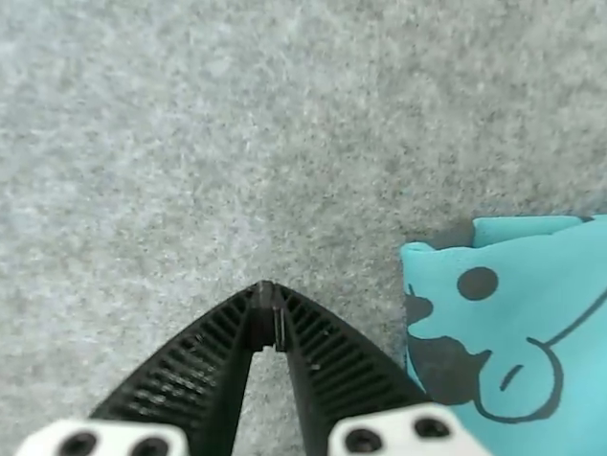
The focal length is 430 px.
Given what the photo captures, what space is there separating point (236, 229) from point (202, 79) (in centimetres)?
4.4

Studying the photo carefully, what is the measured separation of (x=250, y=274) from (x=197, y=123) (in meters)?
0.048

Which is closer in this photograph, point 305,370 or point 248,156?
point 305,370

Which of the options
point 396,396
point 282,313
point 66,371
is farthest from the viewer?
point 66,371

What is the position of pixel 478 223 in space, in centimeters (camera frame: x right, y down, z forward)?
(5.4, -0.1, 13.7)

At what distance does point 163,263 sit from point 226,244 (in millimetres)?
20

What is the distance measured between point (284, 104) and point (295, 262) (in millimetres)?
47

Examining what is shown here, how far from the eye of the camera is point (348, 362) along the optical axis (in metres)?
0.095

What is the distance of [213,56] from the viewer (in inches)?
4.76

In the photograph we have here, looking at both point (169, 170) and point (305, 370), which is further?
point (169, 170)

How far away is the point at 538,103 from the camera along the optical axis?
13.3cm

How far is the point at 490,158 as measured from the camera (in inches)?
5.29

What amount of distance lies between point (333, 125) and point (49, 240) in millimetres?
90

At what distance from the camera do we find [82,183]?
0.408 ft

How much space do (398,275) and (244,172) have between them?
0.058 metres

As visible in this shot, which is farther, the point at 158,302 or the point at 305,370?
the point at 158,302

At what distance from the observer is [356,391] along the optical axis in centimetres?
8.7

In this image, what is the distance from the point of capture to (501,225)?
135mm

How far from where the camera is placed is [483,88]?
0.130m

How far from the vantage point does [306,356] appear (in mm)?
97

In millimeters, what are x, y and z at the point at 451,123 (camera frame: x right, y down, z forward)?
(44, -31, 131)

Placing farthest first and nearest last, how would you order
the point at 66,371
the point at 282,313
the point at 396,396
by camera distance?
1. the point at 66,371
2. the point at 282,313
3. the point at 396,396

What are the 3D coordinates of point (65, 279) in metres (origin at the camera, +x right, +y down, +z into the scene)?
(-0.071, 0.015, 0.129)
